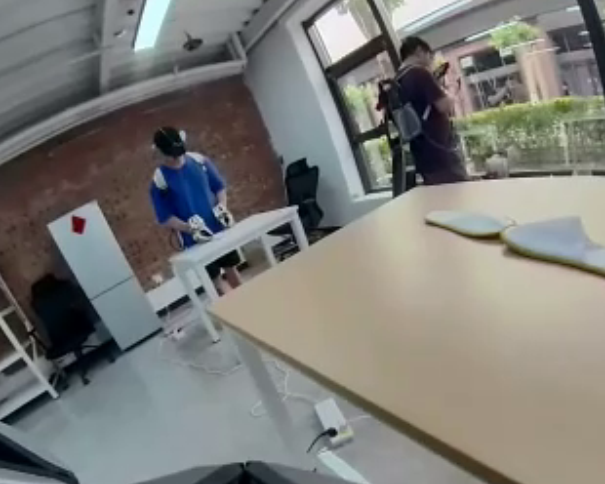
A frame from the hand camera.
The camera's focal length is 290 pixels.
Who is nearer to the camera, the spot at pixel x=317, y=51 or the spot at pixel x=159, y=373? the spot at pixel x=159, y=373
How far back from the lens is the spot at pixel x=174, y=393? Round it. roughly 1.6m
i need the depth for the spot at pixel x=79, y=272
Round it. roughly 2.2m
